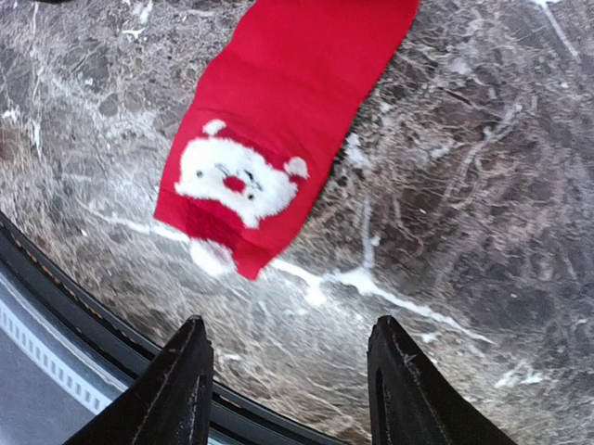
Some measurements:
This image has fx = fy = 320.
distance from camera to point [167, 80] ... 16.6 cm
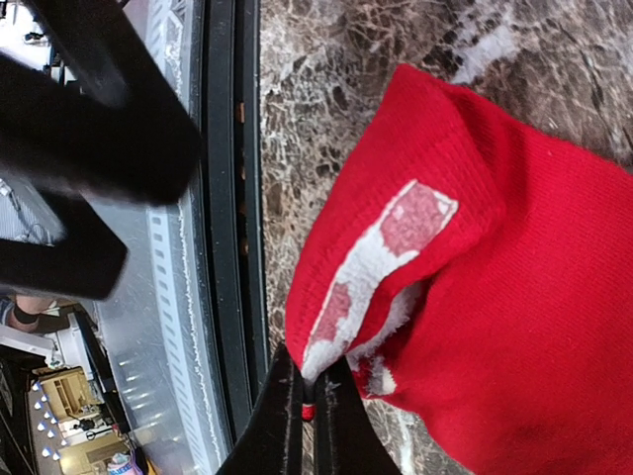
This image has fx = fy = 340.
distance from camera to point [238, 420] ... 17.4 cm
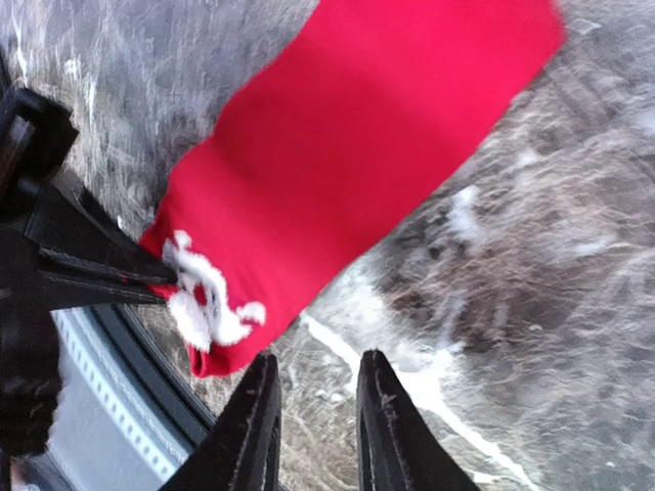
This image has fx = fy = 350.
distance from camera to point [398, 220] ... 12.0 cm
